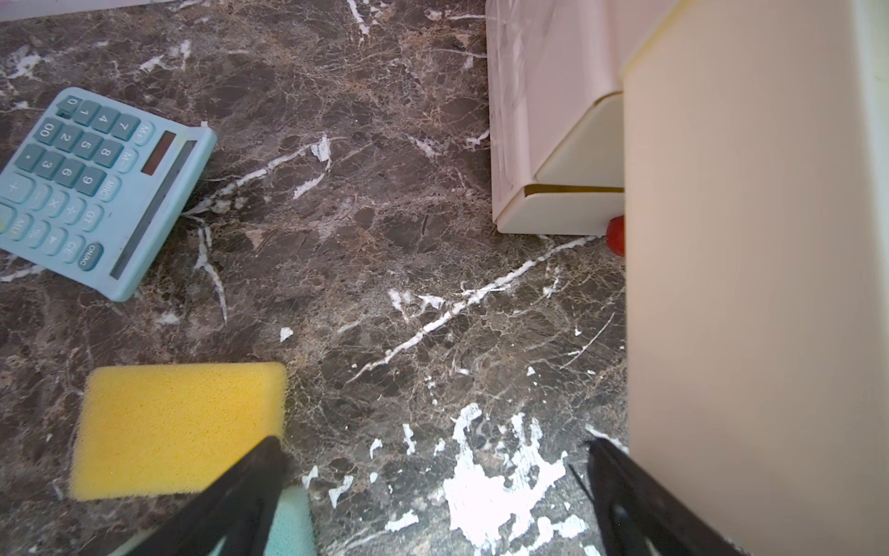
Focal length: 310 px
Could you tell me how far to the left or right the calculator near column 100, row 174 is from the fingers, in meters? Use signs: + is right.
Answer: -0.231
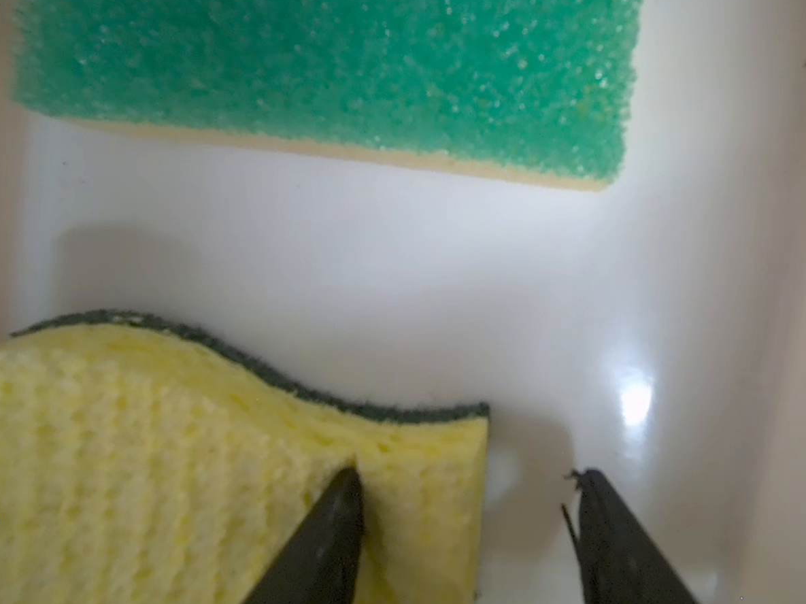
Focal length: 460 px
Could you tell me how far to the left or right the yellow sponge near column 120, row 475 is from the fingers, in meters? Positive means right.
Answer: -0.069
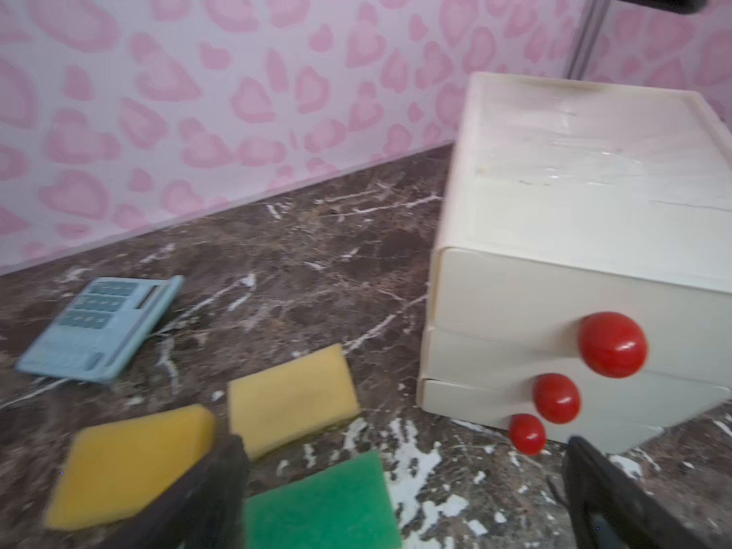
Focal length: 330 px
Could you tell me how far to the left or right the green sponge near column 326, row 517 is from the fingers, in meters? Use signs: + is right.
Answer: -0.059
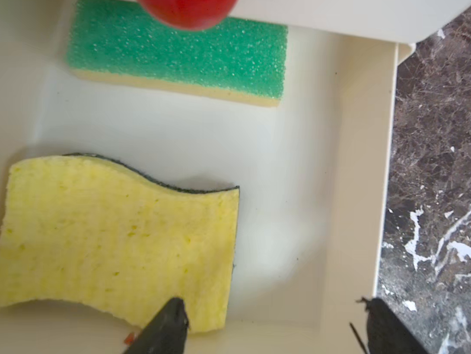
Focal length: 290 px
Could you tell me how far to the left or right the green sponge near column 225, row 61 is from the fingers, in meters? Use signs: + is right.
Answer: -0.028
